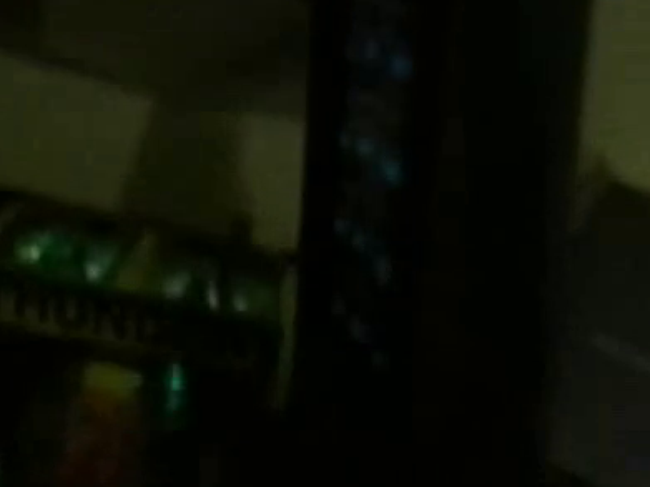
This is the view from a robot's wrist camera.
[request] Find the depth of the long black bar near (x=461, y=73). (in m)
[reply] Around 0.115 m.
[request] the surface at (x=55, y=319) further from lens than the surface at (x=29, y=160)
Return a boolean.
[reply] False
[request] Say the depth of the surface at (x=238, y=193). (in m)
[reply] Around 0.224 m.
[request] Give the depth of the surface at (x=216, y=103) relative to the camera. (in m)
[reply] Around 0.220 m.
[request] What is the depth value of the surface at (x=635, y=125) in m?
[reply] Around 0.216 m.
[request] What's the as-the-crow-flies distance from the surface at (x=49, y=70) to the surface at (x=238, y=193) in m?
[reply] Around 0.041 m.
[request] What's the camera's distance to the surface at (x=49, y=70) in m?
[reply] Around 0.222 m.
